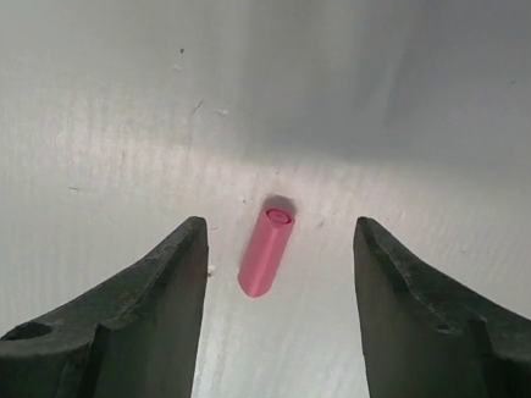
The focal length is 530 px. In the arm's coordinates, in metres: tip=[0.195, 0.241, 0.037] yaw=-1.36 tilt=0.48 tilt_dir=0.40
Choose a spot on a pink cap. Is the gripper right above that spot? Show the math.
Pink cap: at (272, 227)
Where the gripper would land: (289, 180)
Gap right in the image ≈ -0.006 m
Gap up in the image ≈ -0.016 m
Image right, in the arm's axes = (cos(yaw), sin(yaw)) = (cos(-1.36), sin(-1.36)) = (0.209, -0.978)
Image up, in the arm's axes = (-sin(yaw), cos(yaw)) = (0.978, 0.209)
Move = gap right × image right + gap up × image up = -0.006 × (0.209, -0.978) + (-0.016) × (0.978, 0.209) = (-0.017, 0.003) m
Target = tip + move = (0.195, 0.241) + (-0.017, 0.003) = (0.178, 0.244) m
Distance to move = √((-0.017)² + 0.003²) = 0.017 m
Lined up (within 0.02 m)? 0.017 < 0.02, so yes
